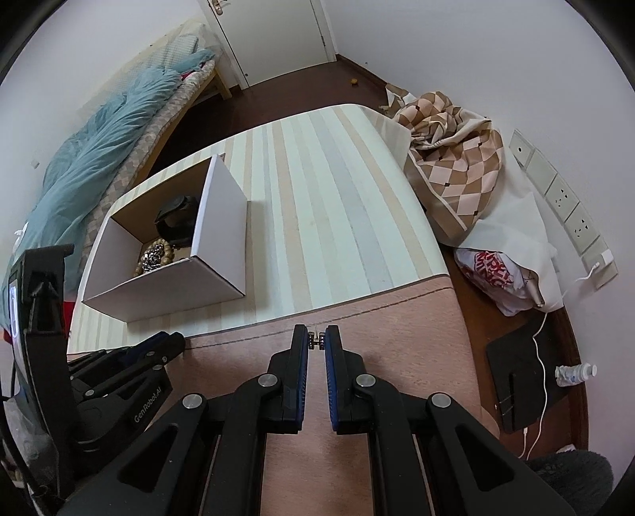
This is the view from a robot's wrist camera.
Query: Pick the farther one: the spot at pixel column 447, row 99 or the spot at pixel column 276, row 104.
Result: The spot at pixel column 276, row 104, by depth.
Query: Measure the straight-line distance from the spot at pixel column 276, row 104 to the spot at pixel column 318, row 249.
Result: Close to 161.4 cm.
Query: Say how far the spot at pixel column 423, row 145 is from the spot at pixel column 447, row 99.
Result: Close to 21.4 cm.
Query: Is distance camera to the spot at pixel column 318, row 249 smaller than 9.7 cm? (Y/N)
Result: N
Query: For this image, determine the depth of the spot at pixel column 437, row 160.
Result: That's 58.3 cm.
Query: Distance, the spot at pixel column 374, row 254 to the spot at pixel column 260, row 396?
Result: Close to 15.0 cm.
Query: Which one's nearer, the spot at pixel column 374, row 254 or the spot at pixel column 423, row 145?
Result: The spot at pixel column 374, row 254.
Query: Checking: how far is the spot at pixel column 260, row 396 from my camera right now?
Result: The camera is 6.8 cm from the spot at pixel column 260, row 396.
